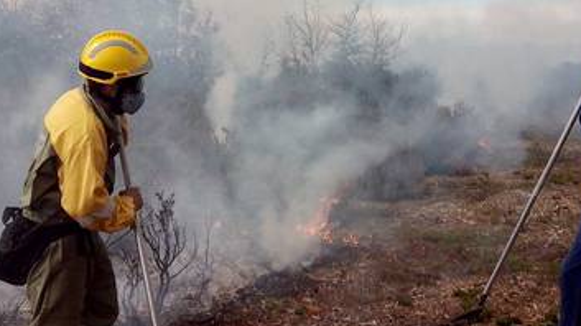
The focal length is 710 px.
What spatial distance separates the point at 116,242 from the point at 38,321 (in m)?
2.78

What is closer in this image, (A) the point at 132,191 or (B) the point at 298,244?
(A) the point at 132,191

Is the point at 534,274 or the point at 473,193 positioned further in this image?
the point at 473,193

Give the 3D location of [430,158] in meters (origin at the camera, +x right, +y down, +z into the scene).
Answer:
(2.39, -0.07, 12.08)

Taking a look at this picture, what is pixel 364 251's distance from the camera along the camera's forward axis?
24.8 feet

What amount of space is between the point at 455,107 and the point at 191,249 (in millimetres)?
8085

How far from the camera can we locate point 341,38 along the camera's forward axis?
41.5 ft

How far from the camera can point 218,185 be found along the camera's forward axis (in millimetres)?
8501

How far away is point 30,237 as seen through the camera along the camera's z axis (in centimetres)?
358

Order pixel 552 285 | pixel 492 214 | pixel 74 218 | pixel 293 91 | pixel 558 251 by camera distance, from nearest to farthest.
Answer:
pixel 74 218
pixel 552 285
pixel 558 251
pixel 492 214
pixel 293 91

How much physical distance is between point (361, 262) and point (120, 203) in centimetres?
390

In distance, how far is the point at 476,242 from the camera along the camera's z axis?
7868 millimetres

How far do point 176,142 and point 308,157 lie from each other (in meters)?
1.96

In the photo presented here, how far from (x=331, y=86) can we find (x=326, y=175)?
7.60 ft

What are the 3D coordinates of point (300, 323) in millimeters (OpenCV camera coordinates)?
(81, 1249, 5518)

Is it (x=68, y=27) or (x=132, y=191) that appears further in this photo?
(x=68, y=27)

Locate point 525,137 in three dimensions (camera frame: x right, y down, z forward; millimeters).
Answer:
(5227, -566, 15615)

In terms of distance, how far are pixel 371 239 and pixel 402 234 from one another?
47cm

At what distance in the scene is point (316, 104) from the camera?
10.9m

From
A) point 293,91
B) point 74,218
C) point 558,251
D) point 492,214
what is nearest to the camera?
point 74,218

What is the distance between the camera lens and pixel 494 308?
227 inches

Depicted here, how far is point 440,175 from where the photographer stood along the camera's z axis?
468 inches

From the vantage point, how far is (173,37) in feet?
39.4
